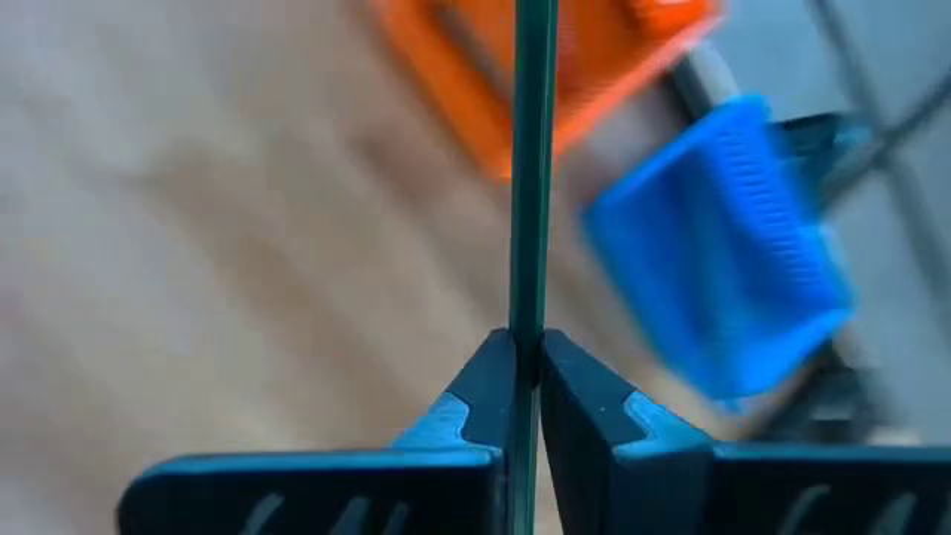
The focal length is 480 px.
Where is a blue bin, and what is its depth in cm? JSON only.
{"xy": [728, 253], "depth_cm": 32.9}
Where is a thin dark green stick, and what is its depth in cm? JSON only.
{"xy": [532, 164], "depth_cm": 8.8}
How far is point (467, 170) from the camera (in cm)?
27.4
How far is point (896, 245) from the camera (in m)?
1.400
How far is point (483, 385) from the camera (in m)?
0.076
